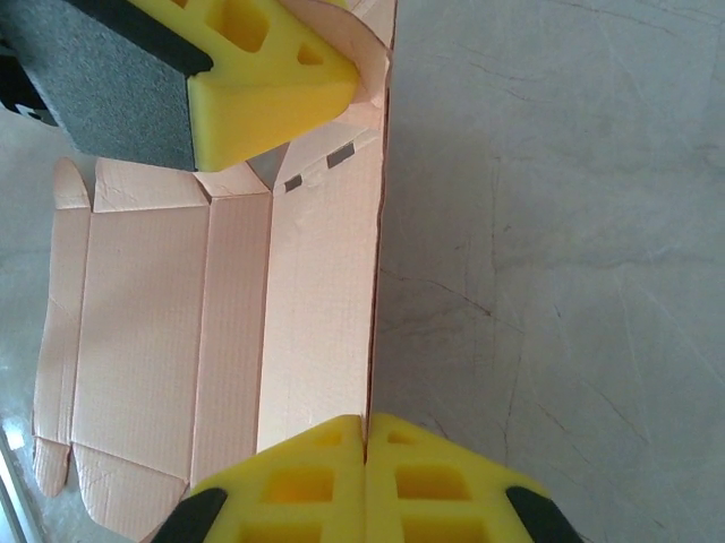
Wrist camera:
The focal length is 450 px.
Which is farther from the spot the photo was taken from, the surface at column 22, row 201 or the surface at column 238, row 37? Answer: The surface at column 22, row 201
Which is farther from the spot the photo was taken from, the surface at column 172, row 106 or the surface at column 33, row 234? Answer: The surface at column 33, row 234
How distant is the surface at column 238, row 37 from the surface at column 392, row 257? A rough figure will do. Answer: 4 in
